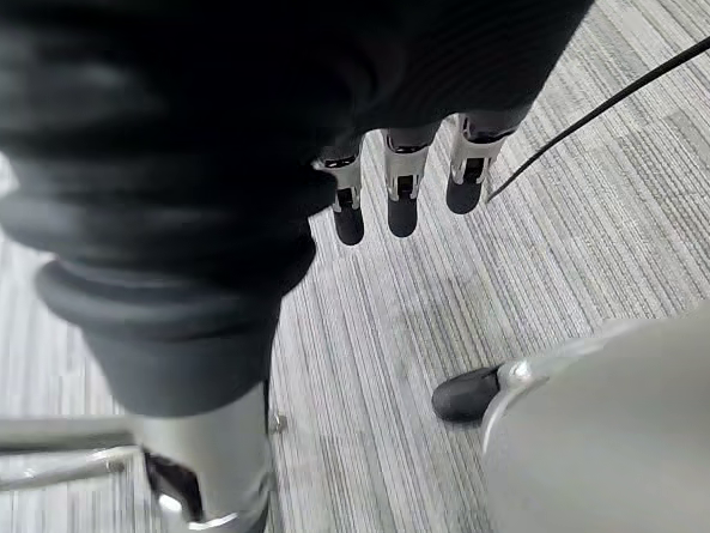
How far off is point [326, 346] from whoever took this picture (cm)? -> It's 61.1 cm away.
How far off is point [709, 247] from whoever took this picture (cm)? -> It's 56.2 cm away.
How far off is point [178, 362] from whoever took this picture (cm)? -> It's 6.8 cm away.
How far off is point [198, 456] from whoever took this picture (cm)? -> It's 8.8 cm away.
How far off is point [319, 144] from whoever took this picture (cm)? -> It's 6.6 cm away.
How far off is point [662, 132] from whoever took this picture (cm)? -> It's 64.7 cm away.
